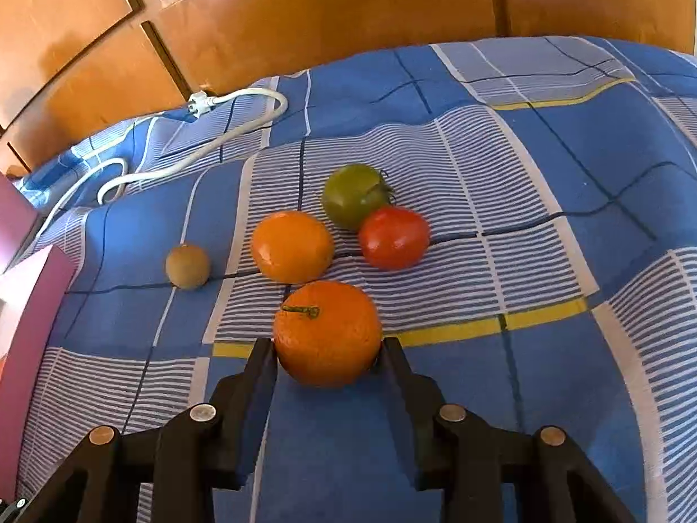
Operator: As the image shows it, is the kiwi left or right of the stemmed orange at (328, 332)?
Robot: left
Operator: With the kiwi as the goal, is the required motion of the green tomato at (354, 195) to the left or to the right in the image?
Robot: left
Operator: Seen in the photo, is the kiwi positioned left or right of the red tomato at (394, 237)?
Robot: left
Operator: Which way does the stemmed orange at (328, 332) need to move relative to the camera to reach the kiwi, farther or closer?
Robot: farther
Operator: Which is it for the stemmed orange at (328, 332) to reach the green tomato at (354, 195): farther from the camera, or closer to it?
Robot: farther
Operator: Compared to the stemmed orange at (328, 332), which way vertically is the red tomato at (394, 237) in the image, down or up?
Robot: up
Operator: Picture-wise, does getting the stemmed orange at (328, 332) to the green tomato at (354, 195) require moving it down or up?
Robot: up
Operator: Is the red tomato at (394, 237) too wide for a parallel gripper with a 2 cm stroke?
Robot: yes
